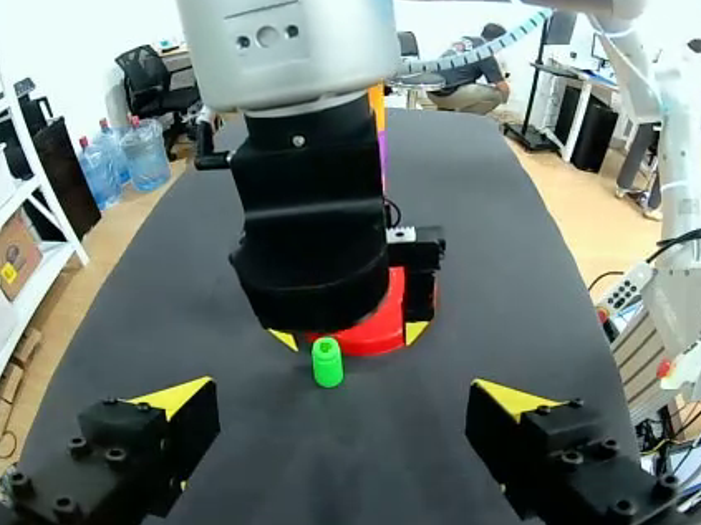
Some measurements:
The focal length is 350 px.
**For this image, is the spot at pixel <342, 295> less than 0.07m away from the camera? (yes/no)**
no

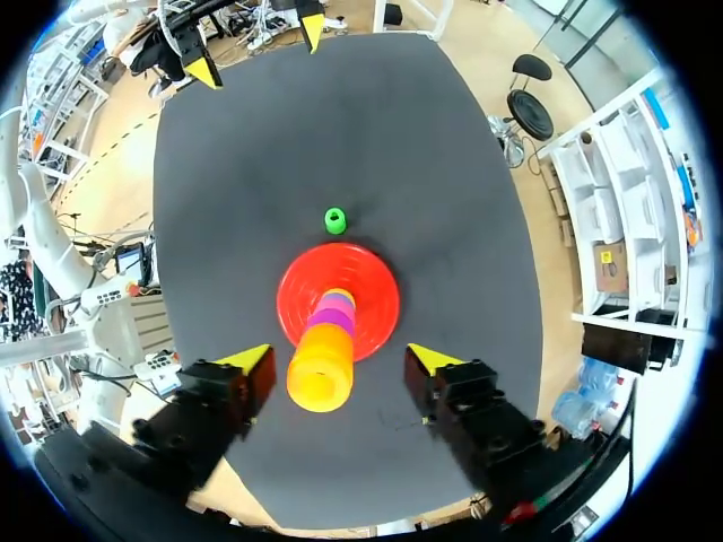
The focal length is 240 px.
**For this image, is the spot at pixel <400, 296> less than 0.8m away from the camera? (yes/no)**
yes

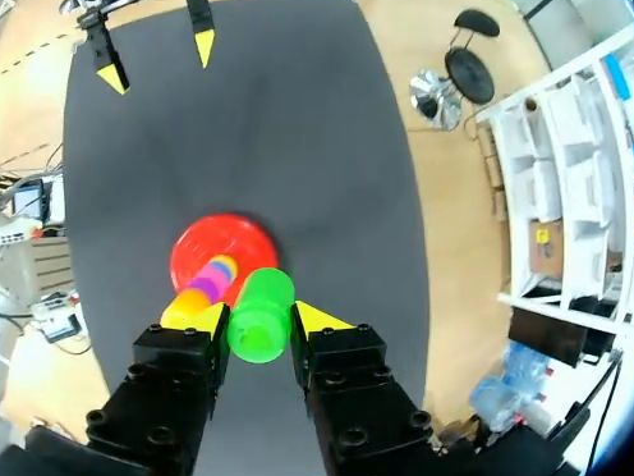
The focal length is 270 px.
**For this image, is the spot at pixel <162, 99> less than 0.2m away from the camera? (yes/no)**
no

